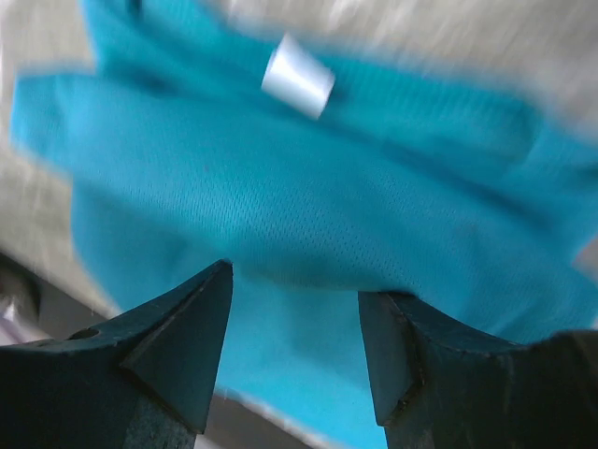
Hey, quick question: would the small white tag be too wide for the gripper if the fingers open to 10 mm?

Yes.

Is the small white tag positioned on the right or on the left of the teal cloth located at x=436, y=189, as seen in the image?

left

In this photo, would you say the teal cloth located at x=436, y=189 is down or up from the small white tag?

down

